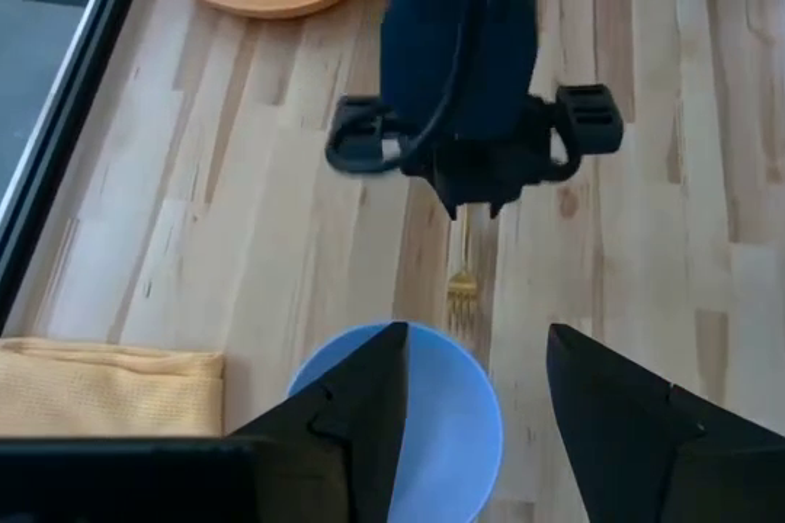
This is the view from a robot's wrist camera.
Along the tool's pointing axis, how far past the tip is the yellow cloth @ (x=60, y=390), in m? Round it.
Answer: 0.20m
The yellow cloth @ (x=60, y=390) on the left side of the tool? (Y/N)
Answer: Y
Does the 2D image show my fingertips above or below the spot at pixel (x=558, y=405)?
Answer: above
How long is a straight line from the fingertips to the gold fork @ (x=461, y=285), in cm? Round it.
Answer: 31cm
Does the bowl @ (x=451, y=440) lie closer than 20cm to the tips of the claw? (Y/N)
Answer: N
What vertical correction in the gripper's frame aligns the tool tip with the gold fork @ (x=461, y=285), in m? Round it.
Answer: 0.11m down
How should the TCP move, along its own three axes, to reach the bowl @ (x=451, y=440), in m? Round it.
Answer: 0.01m to the left, 0.20m down, 0.21m forward
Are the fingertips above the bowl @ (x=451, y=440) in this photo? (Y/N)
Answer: Y
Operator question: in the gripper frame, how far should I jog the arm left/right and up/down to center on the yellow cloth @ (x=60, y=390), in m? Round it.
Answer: 0.30m to the left, 0.16m down
